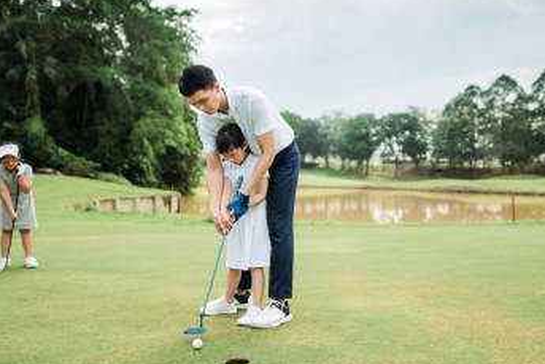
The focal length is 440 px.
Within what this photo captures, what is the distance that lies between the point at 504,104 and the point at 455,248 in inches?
2672

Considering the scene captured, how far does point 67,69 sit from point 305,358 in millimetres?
31198

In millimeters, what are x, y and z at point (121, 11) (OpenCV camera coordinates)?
(-10501, -12079, 31634)

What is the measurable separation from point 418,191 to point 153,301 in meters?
43.1

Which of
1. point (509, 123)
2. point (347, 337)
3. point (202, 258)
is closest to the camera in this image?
point (347, 337)

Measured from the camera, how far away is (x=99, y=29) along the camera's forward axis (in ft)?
103

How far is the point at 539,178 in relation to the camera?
50.8 meters

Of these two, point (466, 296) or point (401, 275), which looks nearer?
point (466, 296)

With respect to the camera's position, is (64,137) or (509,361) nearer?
(509,361)

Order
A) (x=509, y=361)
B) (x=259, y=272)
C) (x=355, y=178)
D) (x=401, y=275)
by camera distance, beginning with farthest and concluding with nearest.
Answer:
(x=355, y=178) → (x=401, y=275) → (x=259, y=272) → (x=509, y=361)

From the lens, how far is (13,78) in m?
28.1

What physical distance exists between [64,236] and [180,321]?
7789 millimetres

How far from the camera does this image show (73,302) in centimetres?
425

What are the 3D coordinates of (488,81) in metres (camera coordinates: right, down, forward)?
(35.93, -16.61, 68.04)

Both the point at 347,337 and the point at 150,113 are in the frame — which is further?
the point at 150,113

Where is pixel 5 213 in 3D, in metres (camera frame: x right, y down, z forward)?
(-3.47, 0.40, 6.19)

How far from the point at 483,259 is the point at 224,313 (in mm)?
4135

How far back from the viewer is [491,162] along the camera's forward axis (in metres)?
69.1

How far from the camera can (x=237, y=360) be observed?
2.72 m

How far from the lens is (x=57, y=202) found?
61.8 feet

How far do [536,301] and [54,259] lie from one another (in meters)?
6.26

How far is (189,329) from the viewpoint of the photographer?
3.29 metres

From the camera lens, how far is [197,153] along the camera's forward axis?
35.1 meters
